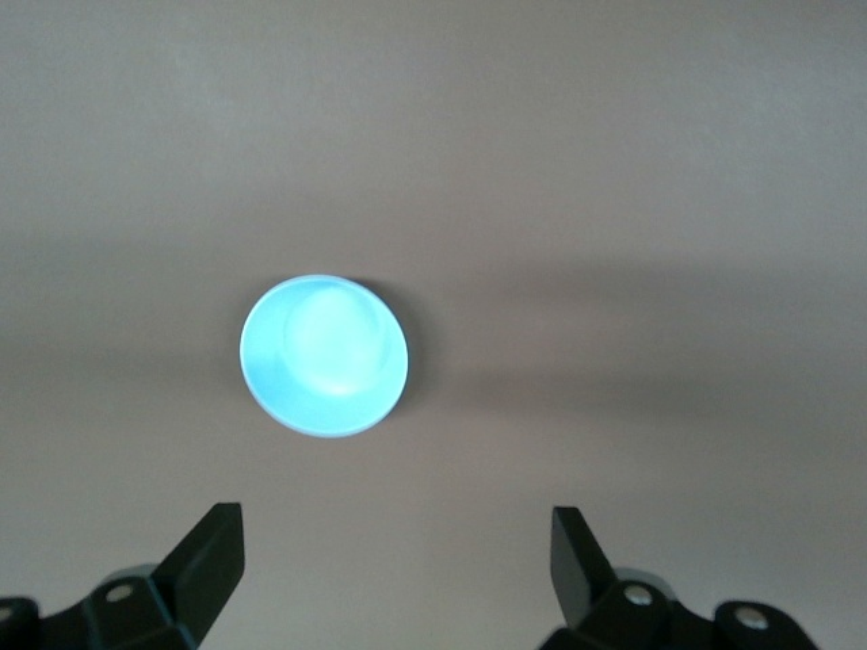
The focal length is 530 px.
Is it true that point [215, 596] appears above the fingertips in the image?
no
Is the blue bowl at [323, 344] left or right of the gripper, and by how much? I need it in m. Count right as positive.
-0.076
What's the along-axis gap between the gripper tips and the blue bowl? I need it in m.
0.251
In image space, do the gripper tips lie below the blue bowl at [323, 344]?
yes
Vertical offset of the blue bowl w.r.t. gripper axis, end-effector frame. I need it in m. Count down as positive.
-0.017
